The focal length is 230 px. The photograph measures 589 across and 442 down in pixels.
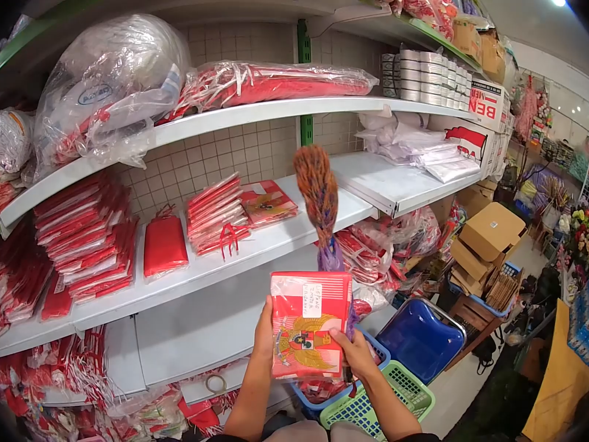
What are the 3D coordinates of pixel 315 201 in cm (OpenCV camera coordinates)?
(3.6, -3.3, 38.6)

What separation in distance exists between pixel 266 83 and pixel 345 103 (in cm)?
17.6

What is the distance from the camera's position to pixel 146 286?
15.65 inches

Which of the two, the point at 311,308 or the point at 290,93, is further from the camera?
the point at 290,93

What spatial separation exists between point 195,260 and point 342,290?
326 mm

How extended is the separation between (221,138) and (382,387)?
791 millimetres

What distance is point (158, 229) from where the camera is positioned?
0.551 meters

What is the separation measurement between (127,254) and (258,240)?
32.5cm

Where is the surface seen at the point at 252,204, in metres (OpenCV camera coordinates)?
(-0.118, -0.045, 0.627)

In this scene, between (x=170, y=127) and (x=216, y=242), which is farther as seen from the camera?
(x=216, y=242)

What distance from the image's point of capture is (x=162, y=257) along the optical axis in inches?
18.18

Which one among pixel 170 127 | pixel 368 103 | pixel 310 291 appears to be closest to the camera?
pixel 170 127

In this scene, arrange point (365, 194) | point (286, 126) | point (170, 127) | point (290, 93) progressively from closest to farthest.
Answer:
point (170, 127) < point (290, 93) < point (365, 194) < point (286, 126)

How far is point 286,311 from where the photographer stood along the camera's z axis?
370 millimetres

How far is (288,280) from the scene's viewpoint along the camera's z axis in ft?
1.215

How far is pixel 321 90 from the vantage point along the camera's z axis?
44.7 centimetres

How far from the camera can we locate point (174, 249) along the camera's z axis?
49.5 centimetres

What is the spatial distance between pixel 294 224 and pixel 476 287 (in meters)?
0.958

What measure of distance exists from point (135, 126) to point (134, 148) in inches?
1.35

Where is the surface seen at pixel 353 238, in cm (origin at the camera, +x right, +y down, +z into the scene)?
(27.7, 8.3, 103.4)

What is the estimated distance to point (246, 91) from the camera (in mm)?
344

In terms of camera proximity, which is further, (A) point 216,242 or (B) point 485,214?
(B) point 485,214

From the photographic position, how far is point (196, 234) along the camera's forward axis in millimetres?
472
